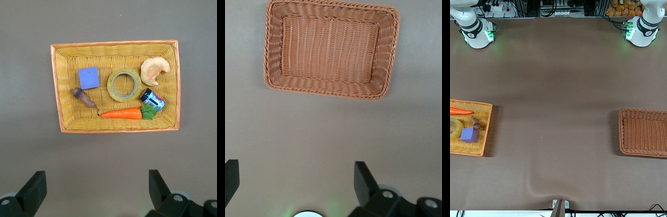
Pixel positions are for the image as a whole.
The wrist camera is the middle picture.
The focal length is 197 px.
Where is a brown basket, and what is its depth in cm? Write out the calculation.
Position in the image: (333, 3)
Edges: (264, 41), (394, 54)
Apparent span = √((394 − 264)² + (54 − 41)²) = 131 px
True span ≈ 34.4 cm
Depth = focal length × true span / apparent span = 197 × 34.4 / 131 = 51.7 cm
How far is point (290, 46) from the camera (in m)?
0.58
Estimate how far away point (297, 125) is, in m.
0.64
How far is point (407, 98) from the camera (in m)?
0.60
